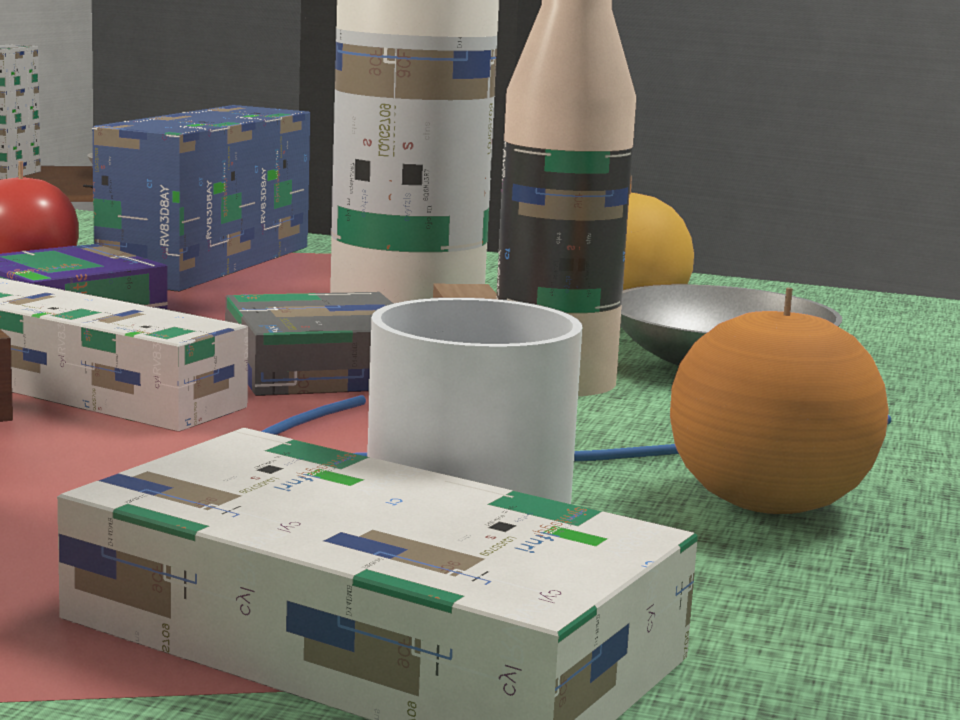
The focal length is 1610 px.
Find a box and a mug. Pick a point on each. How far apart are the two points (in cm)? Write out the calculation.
Box: pixel (203, 189), depth ≈ 94.2 cm
Mug: pixel (477, 391), depth ≈ 50.9 cm
Offset in the image plane ≈ 19.5 cm
Depth offset = 94.2 − 50.9 = 43.3 cm
Distance = √(offset in the image plane² + depth offset²) = √(19.5² + 43.3²) = 47.5 cm
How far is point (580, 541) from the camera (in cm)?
45.6
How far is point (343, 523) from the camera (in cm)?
46.1
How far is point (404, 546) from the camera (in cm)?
44.6
